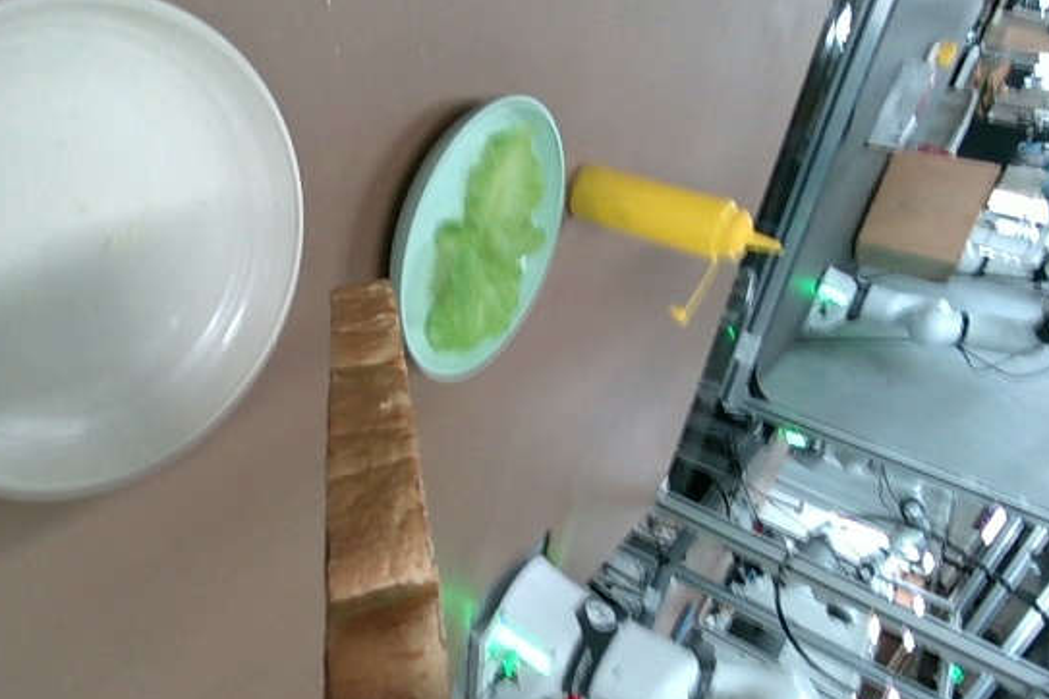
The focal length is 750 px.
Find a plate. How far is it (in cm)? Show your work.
Location: (435, 192)
Edge pixels: (435, 379), (515, 97)
Apparent span = √((515 − 435)² + (379 − 97)²) = 293 px
Physical span ≈ 20.2 cm
Distance = focal length × physical span / apparent span = 750 × 20.2 / 293 = 51.7 cm
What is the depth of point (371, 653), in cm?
11.2
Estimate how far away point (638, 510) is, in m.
1.540
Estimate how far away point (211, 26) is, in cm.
31.9
